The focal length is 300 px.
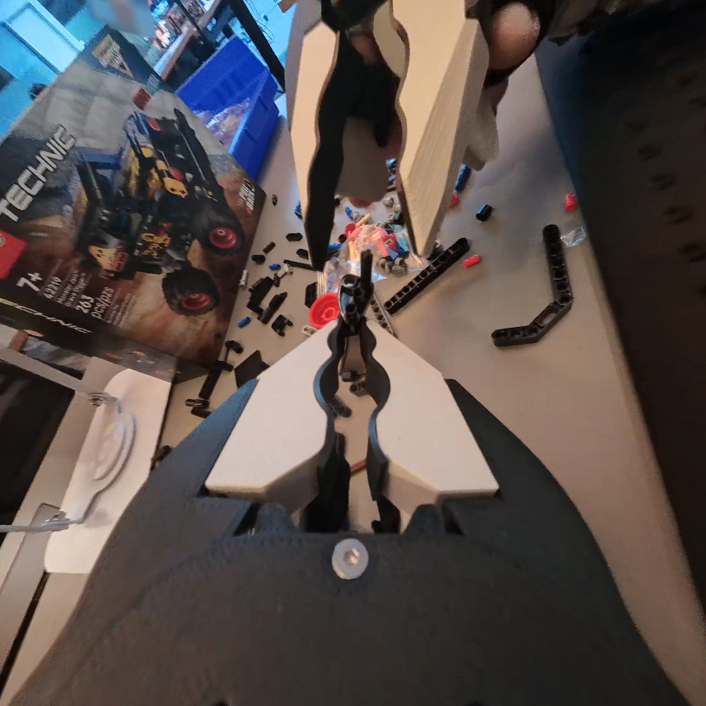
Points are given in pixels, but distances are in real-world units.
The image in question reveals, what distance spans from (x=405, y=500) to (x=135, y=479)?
333 millimetres

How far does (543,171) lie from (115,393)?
51.7 centimetres

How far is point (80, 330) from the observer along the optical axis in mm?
229

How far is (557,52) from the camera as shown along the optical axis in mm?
217

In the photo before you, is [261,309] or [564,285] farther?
[261,309]

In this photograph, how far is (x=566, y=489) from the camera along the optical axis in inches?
5.12

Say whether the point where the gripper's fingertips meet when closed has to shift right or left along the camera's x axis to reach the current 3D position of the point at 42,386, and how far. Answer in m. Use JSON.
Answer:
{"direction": "left", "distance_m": 1.080}

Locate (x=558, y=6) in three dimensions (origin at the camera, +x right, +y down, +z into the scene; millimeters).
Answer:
(98, -166, 141)

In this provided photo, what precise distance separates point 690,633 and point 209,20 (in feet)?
11.98

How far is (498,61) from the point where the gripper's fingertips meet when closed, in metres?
0.12

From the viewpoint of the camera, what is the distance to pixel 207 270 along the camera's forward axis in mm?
310

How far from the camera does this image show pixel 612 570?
114 mm

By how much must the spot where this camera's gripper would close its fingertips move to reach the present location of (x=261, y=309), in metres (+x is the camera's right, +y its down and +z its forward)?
(-0.091, -0.028, 0.145)

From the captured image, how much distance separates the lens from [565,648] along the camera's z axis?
0.04 meters

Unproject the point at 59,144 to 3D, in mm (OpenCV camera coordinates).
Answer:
(-217, -154, 219)

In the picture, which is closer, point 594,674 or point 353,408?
point 594,674

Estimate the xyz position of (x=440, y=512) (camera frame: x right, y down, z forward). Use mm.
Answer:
(18, 32, 60)

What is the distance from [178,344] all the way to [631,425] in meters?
0.32

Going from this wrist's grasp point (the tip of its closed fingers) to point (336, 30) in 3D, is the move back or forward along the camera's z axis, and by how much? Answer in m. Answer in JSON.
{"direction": "back", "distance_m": 0.022}

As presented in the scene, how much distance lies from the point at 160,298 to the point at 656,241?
1.108 feet

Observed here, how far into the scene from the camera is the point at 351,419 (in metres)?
0.20

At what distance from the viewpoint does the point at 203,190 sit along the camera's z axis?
0.32 metres

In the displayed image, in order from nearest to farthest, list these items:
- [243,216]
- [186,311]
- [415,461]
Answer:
[415,461], [186,311], [243,216]

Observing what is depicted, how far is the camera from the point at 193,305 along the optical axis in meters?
0.29

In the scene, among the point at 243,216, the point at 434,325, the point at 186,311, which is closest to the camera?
the point at 434,325

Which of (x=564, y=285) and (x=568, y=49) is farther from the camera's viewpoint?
(x=568, y=49)

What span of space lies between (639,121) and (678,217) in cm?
6.9
